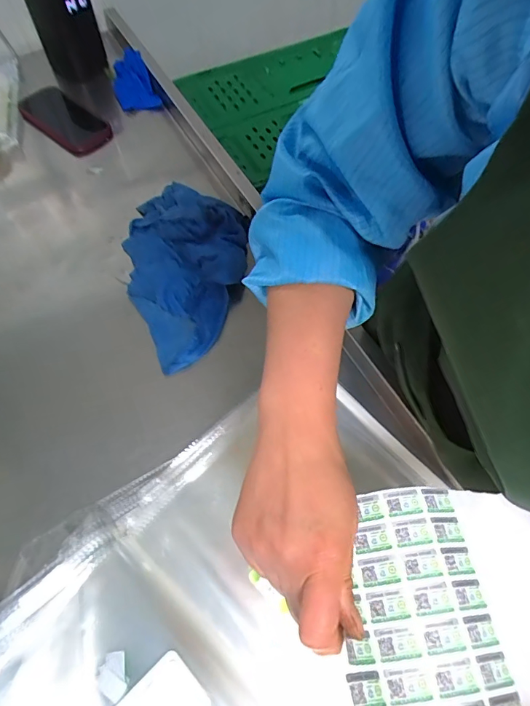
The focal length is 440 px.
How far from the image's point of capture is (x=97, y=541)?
17.65 inches

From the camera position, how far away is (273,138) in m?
0.893

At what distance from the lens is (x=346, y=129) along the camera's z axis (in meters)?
0.284

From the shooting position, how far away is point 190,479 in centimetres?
48.2

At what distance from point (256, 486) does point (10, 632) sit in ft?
0.993

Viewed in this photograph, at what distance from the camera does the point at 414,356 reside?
16.43 inches

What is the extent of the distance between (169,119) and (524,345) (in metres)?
0.766

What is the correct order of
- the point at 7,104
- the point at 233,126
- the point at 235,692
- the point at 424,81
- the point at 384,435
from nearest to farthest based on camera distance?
1. the point at 424,81
2. the point at 235,692
3. the point at 384,435
4. the point at 7,104
5. the point at 233,126

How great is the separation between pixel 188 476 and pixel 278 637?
177 millimetres

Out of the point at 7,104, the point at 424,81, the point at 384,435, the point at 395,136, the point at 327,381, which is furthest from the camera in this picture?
the point at 7,104

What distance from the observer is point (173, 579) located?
17.19 inches

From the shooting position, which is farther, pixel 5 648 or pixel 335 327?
pixel 5 648

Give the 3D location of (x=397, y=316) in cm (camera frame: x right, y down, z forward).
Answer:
(14.2, -3.9, 47.4)

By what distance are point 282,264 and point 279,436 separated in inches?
5.20

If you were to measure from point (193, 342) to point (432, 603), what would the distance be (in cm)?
38.3

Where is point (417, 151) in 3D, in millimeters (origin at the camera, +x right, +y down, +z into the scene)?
(95, -125, 275)

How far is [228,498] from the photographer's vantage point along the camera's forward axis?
481 mm

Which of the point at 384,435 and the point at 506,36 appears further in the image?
the point at 384,435

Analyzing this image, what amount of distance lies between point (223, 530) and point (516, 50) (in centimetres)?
44.8

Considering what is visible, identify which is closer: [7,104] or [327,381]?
[327,381]

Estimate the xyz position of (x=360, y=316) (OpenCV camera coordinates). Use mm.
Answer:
(80, -31, 371)

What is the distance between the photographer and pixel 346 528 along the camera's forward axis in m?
0.253

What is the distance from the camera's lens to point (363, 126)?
0.269 m
